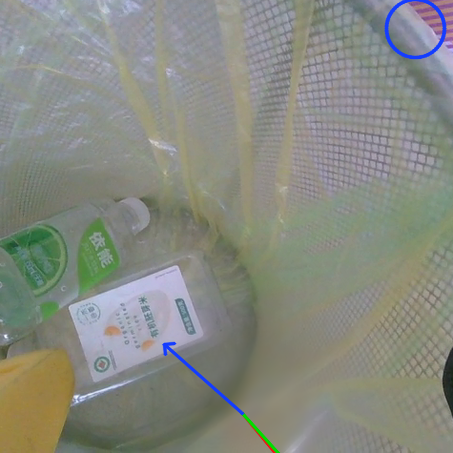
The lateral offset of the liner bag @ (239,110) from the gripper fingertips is 0.3 inches left.
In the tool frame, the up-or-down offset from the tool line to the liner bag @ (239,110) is 1.7 inches up.
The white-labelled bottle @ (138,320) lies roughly 8.7 inches from the fingertips.
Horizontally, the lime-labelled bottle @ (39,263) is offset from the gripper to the left.
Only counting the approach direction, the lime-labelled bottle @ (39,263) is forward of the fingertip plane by 5.2 inches.
